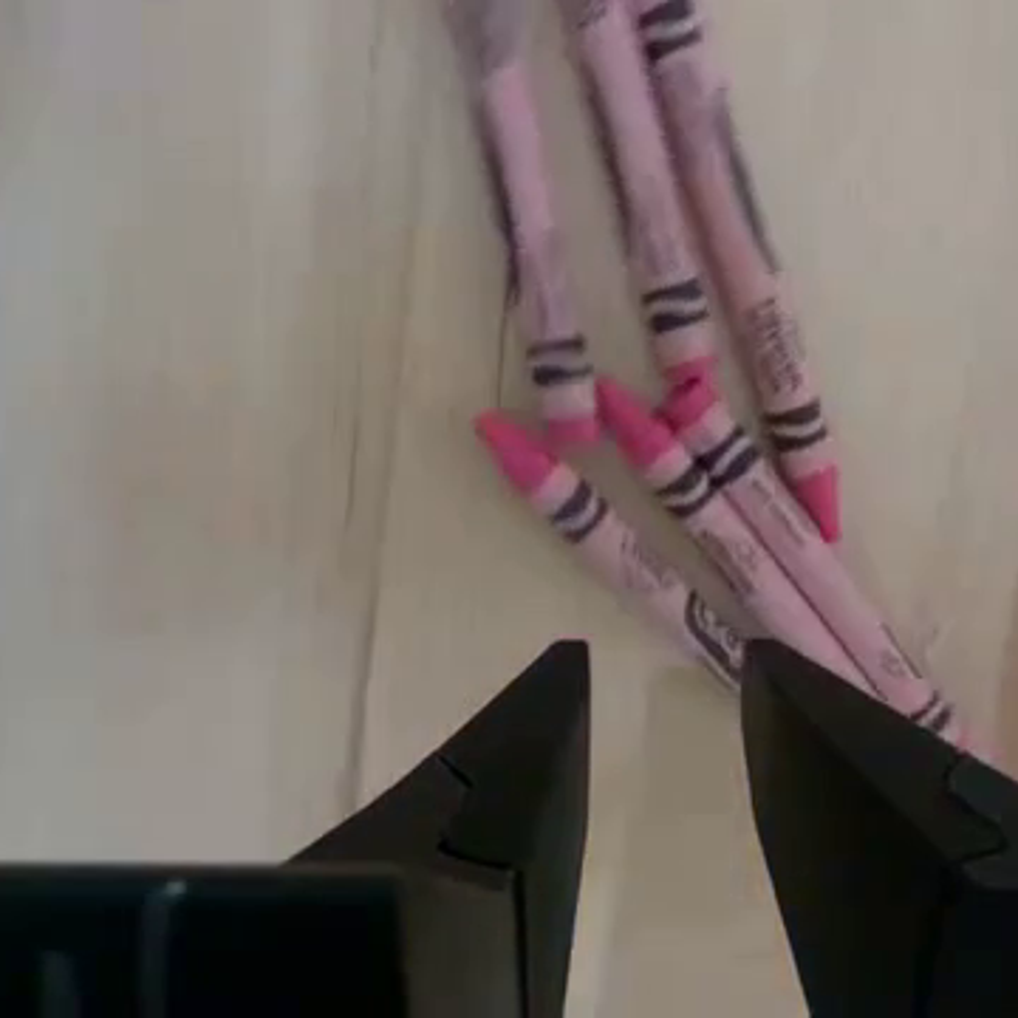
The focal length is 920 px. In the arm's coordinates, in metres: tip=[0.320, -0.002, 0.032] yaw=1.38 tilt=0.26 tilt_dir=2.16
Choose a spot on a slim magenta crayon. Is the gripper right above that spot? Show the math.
Slim magenta crayon: pixel (496, 41)
Going straight down, the gripper lands at: (611, 592)
Offset right in the image ≈ -0.017 m
Offset up in the image ≈ 0.079 m
Image right, in the arm's axes = (cos(yaw), sin(yaw)) = (cos(1.38), sin(1.38)) = (0.190, 0.982)
Image up, in the arm's axes = (-sin(yaw), cos(yaw)) = (-0.982, 0.190)
Move = offset right · image right + offset up · image up = -0.017 · (0.190, 0.982) + 0.079 · (-0.982, 0.190) = (-0.081, -0.002) m
Target = tip + move = (0.320, -0.002) + (-0.081, -0.002) = (0.239, -0.004) m
Length of the move = √((-0.081)² + (-0.002)²) = 0.081 m
Lined up (within 0.02 m)? 0.081 ≥ 0.02, so no
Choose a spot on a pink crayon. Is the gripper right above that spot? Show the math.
Pink crayon: pixel (685, 72)
Going straight down, the gripper lands at: (611, 592)
Offset right in the image ≈ 0.009 m
Offset up in the image ≈ 0.076 m
Image right, in the arm's axes = (cos(yaw), sin(yaw)) = (cos(1.38), sin(1.38)) = (0.190, 0.982)
Image up, in the arm's axes = (-sin(yaw), cos(yaw)) = (-0.982, 0.190)
Move = offset right · image right + offset up · image up = 0.009 · (0.190, 0.982) + 0.076 · (-0.982, 0.190) = (-0.073, 0.023) m
Target = tip + move = (0.320, -0.002) + (-0.073, 0.023) = (0.247, 0.021) m
Length of the move = √((-0.073)² + 0.023²) = 0.077 m
Lined up (within 0.02 m)? 0.077 ≥ 0.02, so no
